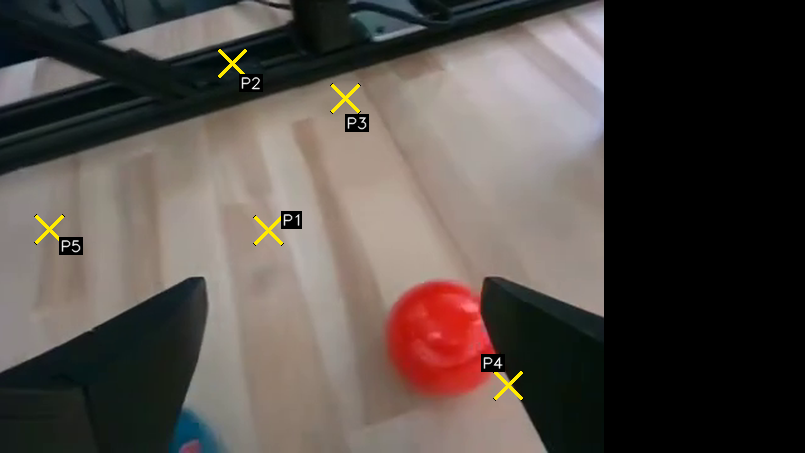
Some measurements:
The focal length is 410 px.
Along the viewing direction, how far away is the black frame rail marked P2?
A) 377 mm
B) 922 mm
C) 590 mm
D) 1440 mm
A)
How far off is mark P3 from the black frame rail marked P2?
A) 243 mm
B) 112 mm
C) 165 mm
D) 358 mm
B)
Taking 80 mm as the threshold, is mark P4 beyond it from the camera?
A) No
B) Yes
B)
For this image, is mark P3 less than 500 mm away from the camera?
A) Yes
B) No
A)
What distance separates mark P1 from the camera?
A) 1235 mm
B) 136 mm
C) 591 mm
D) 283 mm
D)
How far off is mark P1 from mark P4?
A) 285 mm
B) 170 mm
B)
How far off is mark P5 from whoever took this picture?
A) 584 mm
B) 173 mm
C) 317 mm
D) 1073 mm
C)
